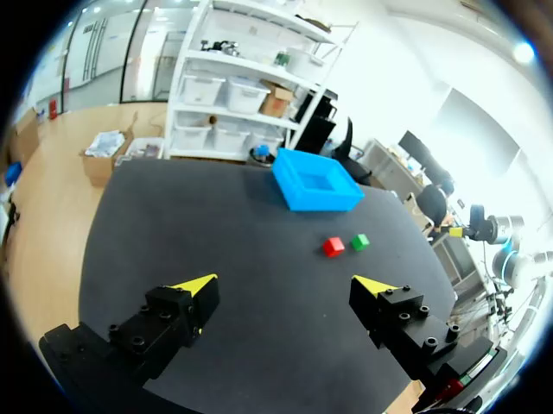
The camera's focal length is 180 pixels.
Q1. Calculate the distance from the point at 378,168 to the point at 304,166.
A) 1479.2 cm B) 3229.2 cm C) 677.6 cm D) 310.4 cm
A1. D

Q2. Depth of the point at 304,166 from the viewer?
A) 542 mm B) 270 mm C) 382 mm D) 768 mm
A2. A

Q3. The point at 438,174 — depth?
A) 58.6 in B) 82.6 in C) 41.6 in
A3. B

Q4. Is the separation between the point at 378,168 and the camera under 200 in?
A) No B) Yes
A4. B

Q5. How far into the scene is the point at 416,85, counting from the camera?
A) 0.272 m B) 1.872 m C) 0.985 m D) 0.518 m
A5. B

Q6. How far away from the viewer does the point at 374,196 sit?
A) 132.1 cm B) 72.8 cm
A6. B

